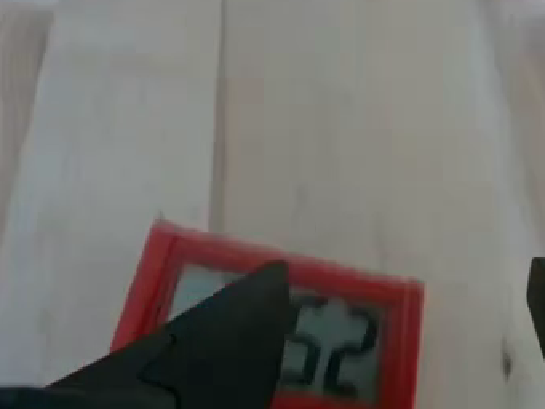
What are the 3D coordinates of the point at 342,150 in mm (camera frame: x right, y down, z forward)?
(21, -16, 153)

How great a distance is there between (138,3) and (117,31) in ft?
0.040

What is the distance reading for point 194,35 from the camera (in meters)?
0.163

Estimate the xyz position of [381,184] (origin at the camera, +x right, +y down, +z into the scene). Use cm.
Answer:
(3.2, -0.6, 15.0)

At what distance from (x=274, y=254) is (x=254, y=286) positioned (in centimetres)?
4.5

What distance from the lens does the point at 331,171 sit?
0.150 m

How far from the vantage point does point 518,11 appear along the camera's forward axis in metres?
0.194

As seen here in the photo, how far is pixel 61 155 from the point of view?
0.461ft

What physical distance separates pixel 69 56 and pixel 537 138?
14.9 centimetres

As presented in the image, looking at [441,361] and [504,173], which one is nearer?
[441,361]

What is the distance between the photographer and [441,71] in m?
0.173

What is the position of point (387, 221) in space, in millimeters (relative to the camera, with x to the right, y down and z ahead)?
(33, 5, 146)

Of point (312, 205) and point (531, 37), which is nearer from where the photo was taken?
point (312, 205)

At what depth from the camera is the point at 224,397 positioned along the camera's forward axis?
2.87 inches

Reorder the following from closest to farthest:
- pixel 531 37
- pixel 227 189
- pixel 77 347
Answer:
pixel 77 347
pixel 227 189
pixel 531 37

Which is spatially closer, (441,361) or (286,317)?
(286,317)

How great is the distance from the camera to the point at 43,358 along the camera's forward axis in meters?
0.121

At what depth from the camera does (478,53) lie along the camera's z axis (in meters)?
0.180

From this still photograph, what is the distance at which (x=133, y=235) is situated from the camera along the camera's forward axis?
135 mm

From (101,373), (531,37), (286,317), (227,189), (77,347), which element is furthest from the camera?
(531,37)

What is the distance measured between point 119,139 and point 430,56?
0.347 feet

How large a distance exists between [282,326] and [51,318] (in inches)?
2.20

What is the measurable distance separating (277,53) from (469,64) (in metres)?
0.070
